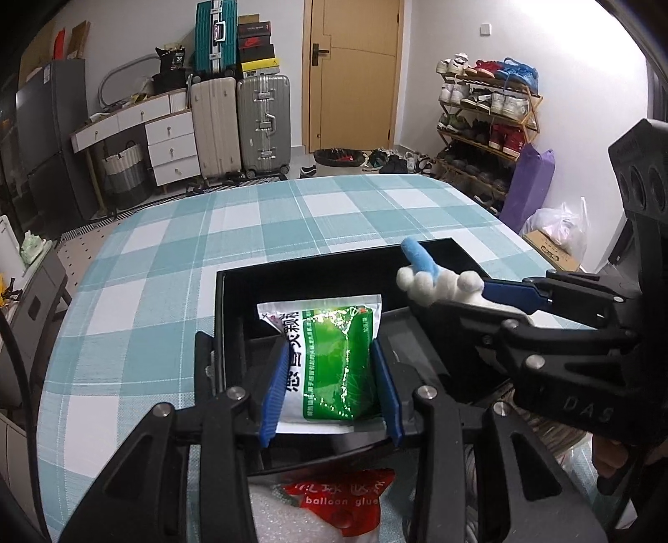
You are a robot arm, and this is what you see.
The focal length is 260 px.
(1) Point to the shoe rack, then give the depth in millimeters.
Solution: (484, 112), 1015 millimetres
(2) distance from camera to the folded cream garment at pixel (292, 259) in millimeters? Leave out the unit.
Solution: Not visible.
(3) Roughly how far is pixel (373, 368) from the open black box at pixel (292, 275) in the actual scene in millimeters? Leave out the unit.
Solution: 79
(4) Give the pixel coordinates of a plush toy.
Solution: (434, 277)
